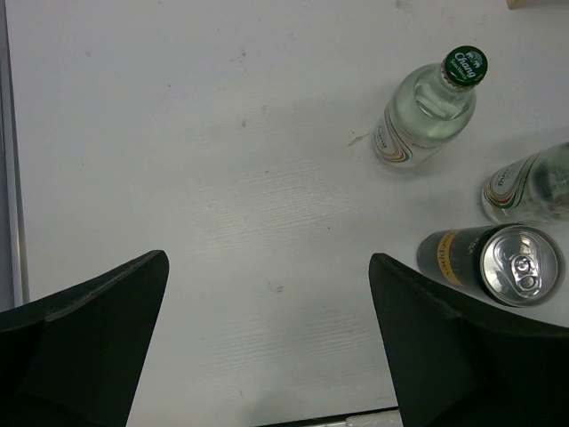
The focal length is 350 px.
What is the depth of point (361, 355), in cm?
36.5
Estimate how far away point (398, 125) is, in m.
0.287
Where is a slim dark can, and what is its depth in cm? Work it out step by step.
Position in the image: (512, 262)
Edge pixels: (491, 226), (491, 297)
Apparent size = 297 - 226 = 71 px
Real size ≈ 4.8 cm
Distance from the camera = focal length × real size / apparent size = 350 × 4.8 / 71 = 23.7 cm
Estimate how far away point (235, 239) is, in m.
0.389
